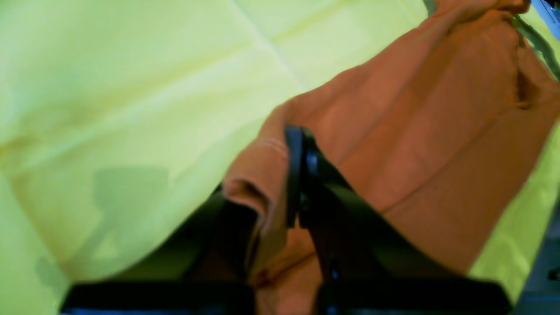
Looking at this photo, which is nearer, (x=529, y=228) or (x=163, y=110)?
(x=163, y=110)

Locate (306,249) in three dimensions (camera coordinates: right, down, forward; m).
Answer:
(0.016, 0.064, 0.172)

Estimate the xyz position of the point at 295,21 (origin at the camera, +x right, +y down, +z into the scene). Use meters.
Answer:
(0.012, -0.149, 0.253)

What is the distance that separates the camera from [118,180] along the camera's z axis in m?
0.167

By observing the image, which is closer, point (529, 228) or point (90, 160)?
point (90, 160)

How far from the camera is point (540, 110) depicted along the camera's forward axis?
30.2 cm

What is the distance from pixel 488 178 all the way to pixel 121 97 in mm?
361

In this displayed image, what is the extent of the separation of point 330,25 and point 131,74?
208 mm

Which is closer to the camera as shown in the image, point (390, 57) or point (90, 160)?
point (90, 160)

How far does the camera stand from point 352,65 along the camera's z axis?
259 mm

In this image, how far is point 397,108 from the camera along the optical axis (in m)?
0.238

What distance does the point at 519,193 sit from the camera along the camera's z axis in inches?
10.65

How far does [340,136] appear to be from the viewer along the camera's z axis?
20.1 cm

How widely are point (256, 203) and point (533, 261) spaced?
1.108 feet

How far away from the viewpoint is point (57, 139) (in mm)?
165

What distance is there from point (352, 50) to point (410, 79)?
0.070 meters

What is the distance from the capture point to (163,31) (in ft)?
0.700

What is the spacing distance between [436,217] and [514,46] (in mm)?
296

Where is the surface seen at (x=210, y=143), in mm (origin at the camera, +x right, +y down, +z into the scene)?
(-60, -14, 191)

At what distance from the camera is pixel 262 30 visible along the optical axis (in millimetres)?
239

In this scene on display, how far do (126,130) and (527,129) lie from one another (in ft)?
1.429
